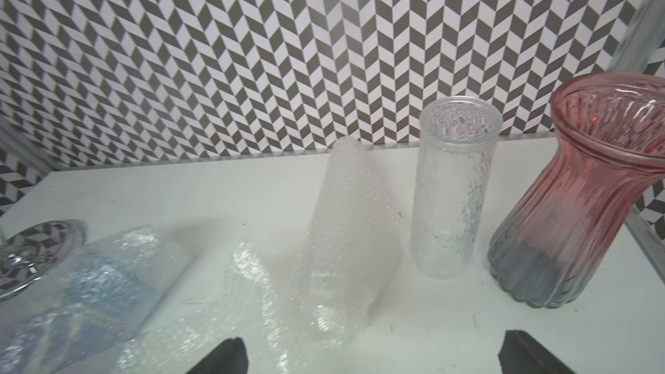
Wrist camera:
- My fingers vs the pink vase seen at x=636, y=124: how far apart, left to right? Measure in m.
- Should be 0.221 m right.
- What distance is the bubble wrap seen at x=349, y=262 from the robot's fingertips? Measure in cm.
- 20.0 cm in a straight line.
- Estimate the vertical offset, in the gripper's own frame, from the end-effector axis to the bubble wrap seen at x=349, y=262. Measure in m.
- It's 0.106 m down in the gripper's frame.
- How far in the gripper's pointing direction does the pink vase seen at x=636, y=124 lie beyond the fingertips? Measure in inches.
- Roughly 5.8 in.
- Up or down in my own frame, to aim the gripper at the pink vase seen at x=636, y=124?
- Go up.
